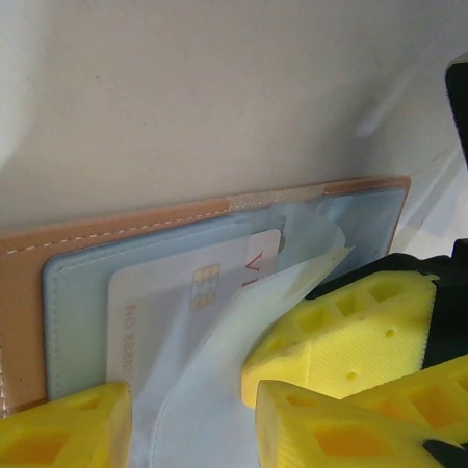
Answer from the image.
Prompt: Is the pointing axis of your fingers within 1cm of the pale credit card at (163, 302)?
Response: No.

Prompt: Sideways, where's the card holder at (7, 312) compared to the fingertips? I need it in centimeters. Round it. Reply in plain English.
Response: For the card holder at (7, 312): 3cm left.

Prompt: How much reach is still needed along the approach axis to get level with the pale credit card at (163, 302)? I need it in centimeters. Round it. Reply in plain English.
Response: Something like 1cm.

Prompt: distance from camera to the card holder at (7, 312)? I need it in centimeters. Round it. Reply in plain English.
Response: About 7cm.

